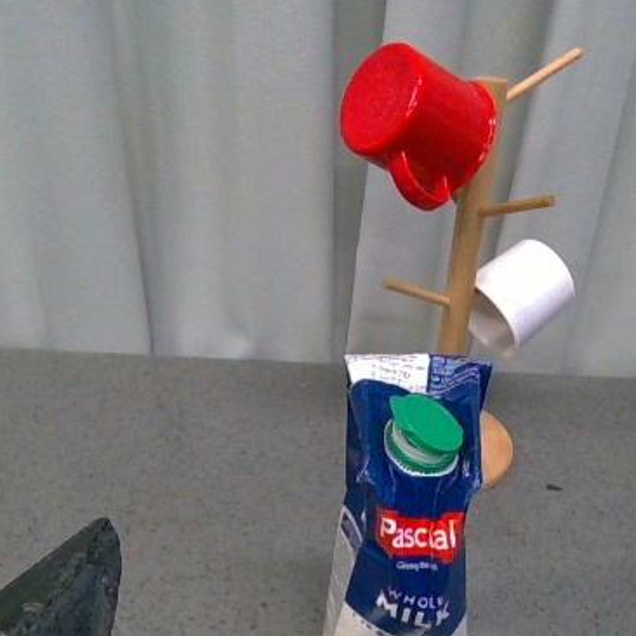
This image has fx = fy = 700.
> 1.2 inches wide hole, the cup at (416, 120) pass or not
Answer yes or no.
No.
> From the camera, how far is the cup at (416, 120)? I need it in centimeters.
Approximately 38.5 centimeters.
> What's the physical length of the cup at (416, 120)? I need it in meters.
Approximately 0.092 meters.
